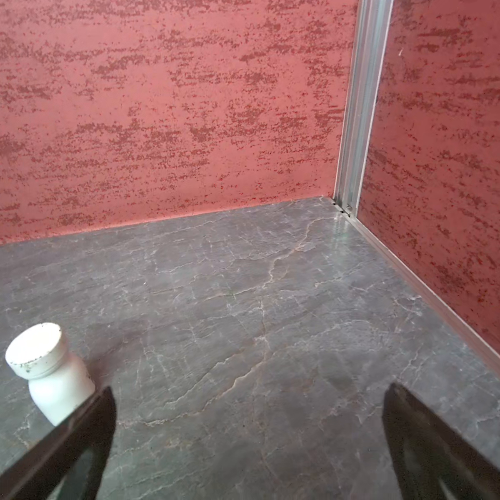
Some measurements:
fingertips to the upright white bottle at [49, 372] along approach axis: 0.066 metres
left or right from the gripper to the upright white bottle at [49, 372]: left
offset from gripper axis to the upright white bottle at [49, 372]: left 0.124 metres and down 0.063 metres
